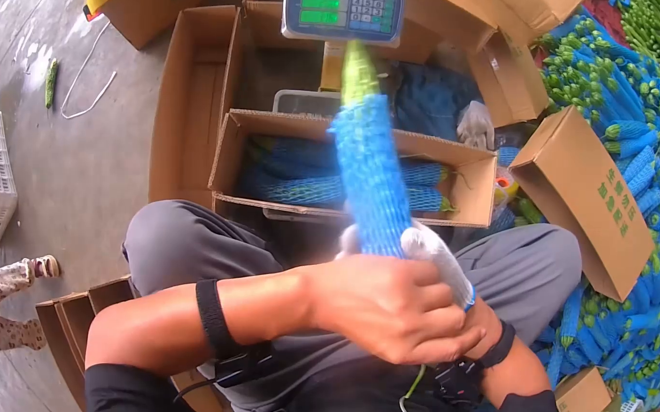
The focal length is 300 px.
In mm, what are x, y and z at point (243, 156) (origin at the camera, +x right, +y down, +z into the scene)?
(-197, -111, 645)

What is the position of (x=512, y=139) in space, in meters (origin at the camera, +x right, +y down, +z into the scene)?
(0.587, -0.204, 0.798)

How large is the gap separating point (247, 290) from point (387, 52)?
0.815 metres

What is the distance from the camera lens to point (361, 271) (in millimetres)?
229

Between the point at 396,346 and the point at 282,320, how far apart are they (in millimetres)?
97

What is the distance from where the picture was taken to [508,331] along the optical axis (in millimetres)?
296

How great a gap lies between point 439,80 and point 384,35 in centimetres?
39.2

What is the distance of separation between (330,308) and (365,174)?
0.423ft

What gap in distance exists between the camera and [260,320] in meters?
0.233

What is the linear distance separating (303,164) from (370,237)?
38.0 cm

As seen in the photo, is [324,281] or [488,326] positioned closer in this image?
[324,281]

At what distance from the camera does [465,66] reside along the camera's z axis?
811mm

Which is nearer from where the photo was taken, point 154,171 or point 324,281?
point 324,281

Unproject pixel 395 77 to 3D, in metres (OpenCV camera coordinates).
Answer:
(0.197, -0.383, 0.809)

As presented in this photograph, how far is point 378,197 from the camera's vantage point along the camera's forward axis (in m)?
0.274

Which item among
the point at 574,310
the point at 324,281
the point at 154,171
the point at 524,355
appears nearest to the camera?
the point at 324,281

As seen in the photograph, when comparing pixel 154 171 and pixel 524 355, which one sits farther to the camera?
pixel 154 171

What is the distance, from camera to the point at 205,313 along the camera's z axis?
22.5 cm

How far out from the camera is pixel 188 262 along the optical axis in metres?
0.269

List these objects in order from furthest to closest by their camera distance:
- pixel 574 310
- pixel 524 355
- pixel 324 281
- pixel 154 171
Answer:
pixel 574 310, pixel 154 171, pixel 524 355, pixel 324 281

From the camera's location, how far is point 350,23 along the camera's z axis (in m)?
0.494

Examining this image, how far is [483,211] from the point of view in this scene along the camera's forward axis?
565mm

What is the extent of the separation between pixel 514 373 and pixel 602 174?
55.6cm
